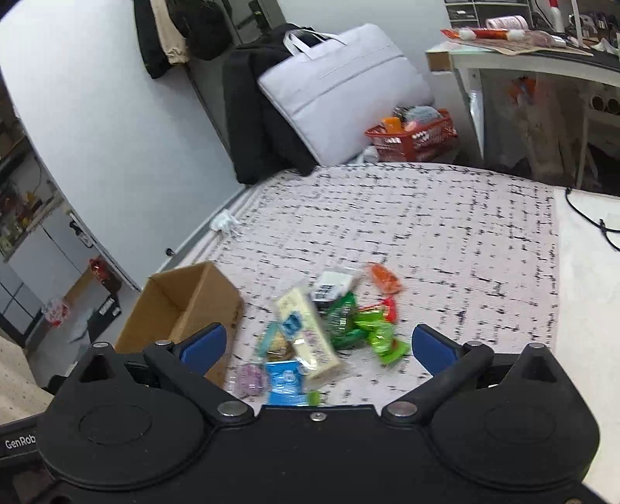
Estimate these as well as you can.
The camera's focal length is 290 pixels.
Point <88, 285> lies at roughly 1.85 metres from the camera.
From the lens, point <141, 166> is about 1.23 metres away.
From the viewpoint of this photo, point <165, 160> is 1.33 metres away.
